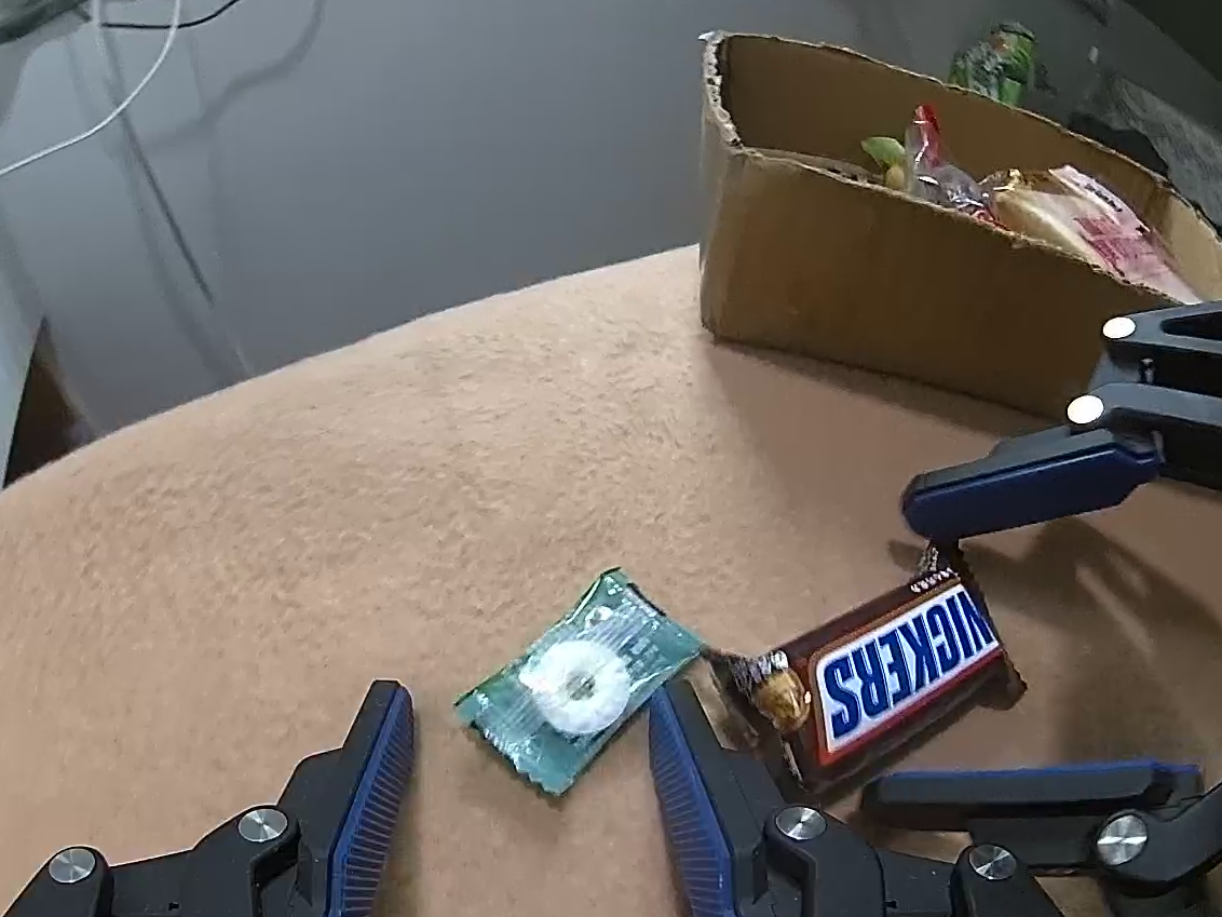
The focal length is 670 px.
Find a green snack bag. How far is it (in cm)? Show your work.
Pixel: (553, 708)
Edge pixels: (537, 639), (623, 722)
Size in the image = √((623 − 537)² + (722 − 639)²) = 120 px
Real size ≈ 2.3 cm
Depth = focal length × real size / size in the image = 670 × 2.3 / 120 = 12.8 cm
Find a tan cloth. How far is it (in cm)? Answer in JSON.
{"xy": [114, 655], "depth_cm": 13.0}
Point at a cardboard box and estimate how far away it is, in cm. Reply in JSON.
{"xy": [828, 265], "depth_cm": 15.0}
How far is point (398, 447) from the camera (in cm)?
16.3
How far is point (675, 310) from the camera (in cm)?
19.4
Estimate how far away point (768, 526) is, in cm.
14.7
